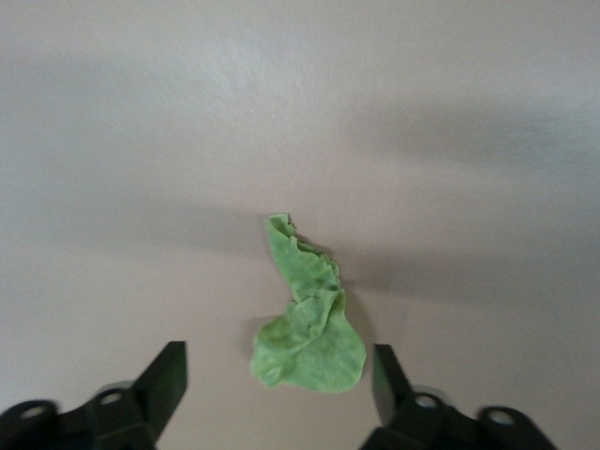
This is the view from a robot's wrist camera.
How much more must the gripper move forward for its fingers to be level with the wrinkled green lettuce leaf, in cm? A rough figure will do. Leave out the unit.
13

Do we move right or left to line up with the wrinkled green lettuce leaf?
right

